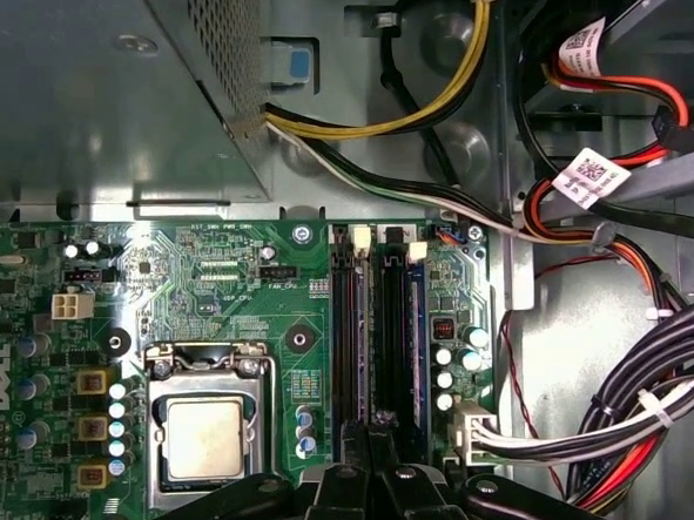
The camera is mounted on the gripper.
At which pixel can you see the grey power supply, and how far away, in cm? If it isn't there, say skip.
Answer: x=80, y=89, 8.0 cm
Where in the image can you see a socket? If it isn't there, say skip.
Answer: x=203, y=436
